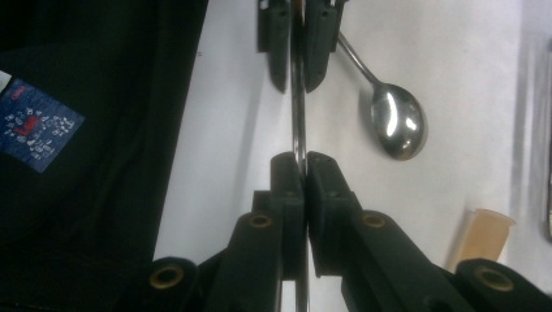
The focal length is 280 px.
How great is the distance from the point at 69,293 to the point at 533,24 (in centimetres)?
45.4

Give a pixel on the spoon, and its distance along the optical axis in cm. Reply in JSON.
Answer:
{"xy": [397, 120], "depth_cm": 17.7}

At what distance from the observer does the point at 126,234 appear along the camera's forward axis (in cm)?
25.2

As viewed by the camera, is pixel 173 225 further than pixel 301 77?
Yes

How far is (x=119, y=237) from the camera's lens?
25.4 centimetres

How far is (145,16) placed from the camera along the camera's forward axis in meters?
0.21

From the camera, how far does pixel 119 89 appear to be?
0.695 ft

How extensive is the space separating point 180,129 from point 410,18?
17.2 centimetres

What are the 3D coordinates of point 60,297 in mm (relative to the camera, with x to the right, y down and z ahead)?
(-208, 136, 272)

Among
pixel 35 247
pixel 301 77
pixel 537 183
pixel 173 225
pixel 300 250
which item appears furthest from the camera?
pixel 35 247

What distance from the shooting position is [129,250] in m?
0.26

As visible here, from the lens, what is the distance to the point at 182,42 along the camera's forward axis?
0.22 metres

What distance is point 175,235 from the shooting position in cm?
16.5

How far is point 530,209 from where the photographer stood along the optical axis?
187 millimetres

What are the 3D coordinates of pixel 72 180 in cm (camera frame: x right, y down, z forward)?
(-15.1, 1.7, 20.9)

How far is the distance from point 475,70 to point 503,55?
0.081 feet

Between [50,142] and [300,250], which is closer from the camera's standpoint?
[300,250]

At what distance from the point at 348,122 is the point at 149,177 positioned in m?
0.16
